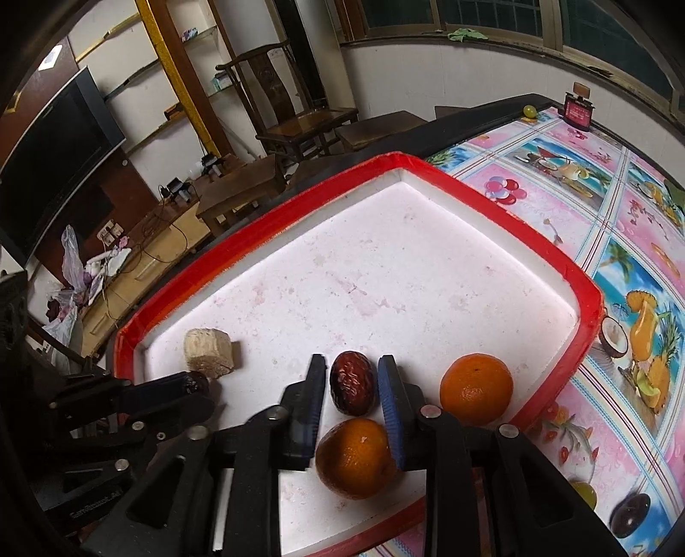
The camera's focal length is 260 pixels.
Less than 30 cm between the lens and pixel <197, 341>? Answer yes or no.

Yes

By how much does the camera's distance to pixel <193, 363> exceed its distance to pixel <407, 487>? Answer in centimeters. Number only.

3.5

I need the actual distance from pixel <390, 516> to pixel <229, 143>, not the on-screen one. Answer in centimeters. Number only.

199.1

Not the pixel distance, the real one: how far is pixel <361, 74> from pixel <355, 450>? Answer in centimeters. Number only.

205.7

